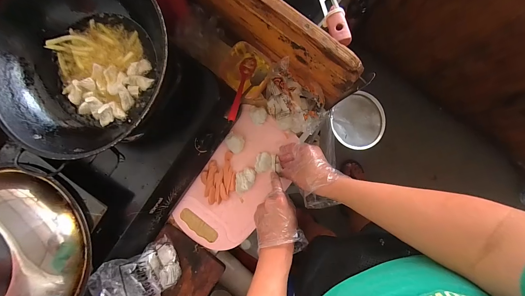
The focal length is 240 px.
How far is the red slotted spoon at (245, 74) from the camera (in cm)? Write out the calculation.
Opposite edges: (252, 56), (228, 120)
True size across the line of sight ≈ 14.5 cm
Size in the image = sqrt((252 - 228)^2 + (120 - 56)^2) = 68 px
Depth = focal length * true size / size in the image = 240 * 14.5 / 68 = 51.2 cm
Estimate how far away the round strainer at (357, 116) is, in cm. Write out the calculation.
Opposite edges: (358, 90), (358, 150)
True size across the line of sight ≈ 12.3 cm
Size in the image = 150 - 90 = 60 px
Depth = focal length * true size / size in the image = 240 * 12.3 / 60 = 49.2 cm
